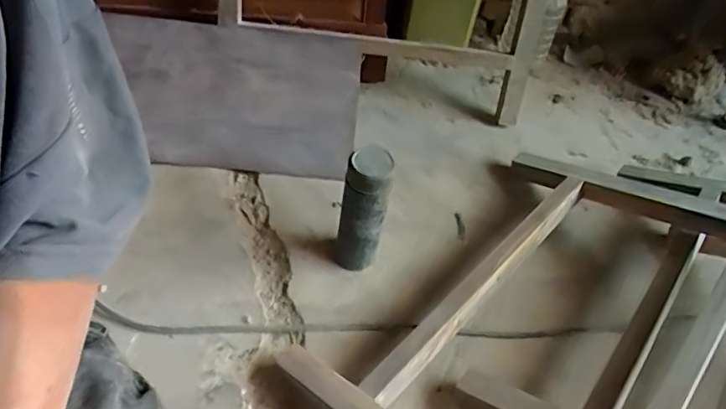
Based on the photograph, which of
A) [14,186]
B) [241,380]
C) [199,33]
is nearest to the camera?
[14,186]

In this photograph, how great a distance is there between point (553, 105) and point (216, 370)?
1025mm

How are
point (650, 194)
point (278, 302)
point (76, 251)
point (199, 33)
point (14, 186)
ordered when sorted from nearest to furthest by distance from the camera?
point (14, 186), point (76, 251), point (278, 302), point (650, 194), point (199, 33)

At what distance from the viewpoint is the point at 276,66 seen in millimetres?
1066

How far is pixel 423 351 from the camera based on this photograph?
716mm

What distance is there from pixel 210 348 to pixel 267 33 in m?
0.647

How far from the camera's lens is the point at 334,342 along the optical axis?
796 millimetres

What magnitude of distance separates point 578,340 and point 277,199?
0.550 meters

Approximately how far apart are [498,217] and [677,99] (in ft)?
2.559

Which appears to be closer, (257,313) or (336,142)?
(257,313)

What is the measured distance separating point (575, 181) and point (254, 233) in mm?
575

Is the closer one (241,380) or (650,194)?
(241,380)

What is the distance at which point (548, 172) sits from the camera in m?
1.023

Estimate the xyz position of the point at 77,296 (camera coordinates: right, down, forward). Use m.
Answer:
(-0.178, 0.057, 0.335)

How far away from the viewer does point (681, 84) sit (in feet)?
4.756

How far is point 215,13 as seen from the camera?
105.2cm

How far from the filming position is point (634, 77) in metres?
1.548

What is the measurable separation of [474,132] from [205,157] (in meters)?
0.598

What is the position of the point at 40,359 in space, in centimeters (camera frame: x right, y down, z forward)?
(-17.8, 8.6, 29.7)

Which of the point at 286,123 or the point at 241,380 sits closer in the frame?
the point at 241,380

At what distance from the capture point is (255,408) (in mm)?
725

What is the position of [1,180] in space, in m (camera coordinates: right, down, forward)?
(-0.179, -0.012, 0.266)

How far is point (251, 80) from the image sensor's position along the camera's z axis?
1.041 meters
